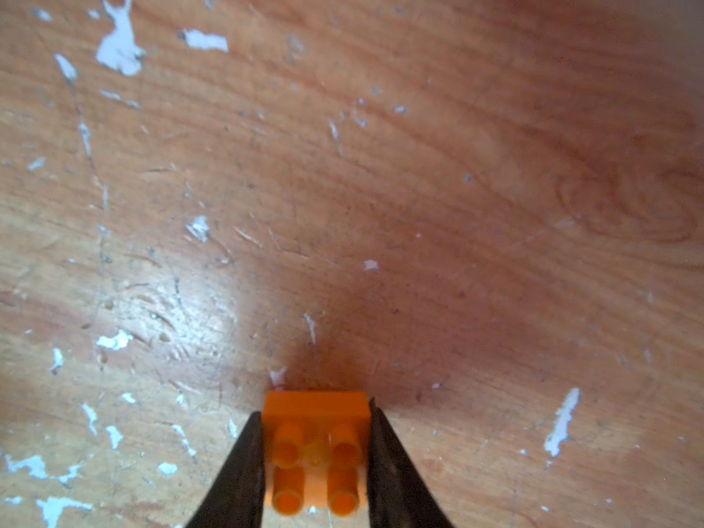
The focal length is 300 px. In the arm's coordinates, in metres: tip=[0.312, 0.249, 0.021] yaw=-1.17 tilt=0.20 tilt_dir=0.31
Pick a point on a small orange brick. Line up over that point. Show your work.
Small orange brick: pixel (317, 453)
Where the gripper would land: (318, 425)
Gap right in the picture ≈ -0.001 m
Gap up in the picture ≈ 0.001 m
Picture right, in the arm's axes = (cos(yaw), sin(yaw)) = (cos(-1.17), sin(-1.17)) = (0.390, -0.921)
Picture up, in the arm's axes = (-sin(yaw), cos(yaw)) = (0.921, 0.390)
Move = gap right × picture right + gap up × picture up = -0.001 × (0.390, -0.921) + 0.001 × (0.921, 0.390) = (0.001, 0.001) m
Target = tip + move = (0.312, 0.249) + (0.001, 0.001) = (0.313, 0.250) m
Length of the move = √(0.001² + 0.001²) = 0.001 m
Lined up already (within 0.02 m)? 0.001 < 0.02, so yes
